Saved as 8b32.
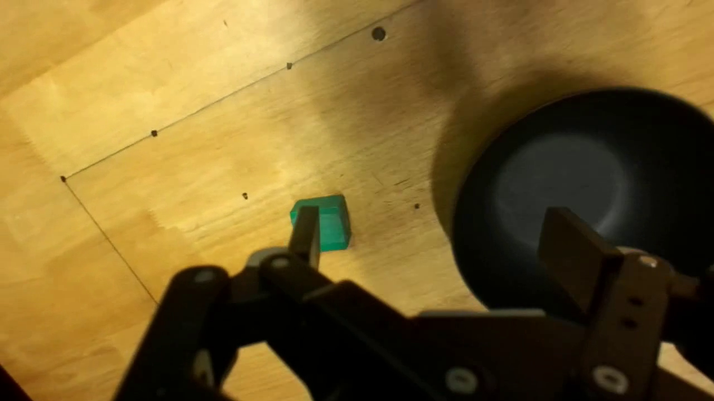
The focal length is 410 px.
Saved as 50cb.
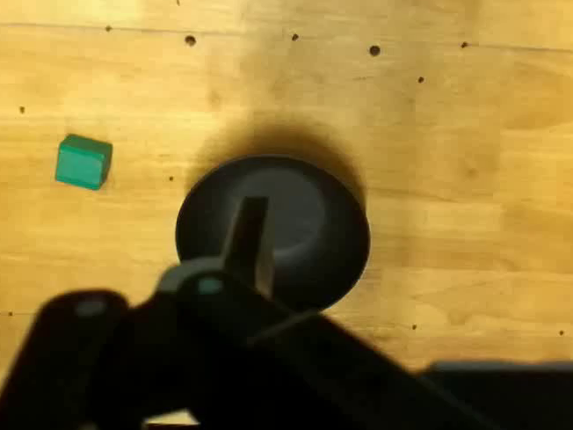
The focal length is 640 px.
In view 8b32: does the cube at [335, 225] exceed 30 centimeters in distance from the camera yes
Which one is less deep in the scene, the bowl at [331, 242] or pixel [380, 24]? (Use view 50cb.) pixel [380, 24]
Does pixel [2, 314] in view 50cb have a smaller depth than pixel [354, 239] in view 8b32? no
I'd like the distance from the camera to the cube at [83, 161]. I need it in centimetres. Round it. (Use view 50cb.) 49 centimeters
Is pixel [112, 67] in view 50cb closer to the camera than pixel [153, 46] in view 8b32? no
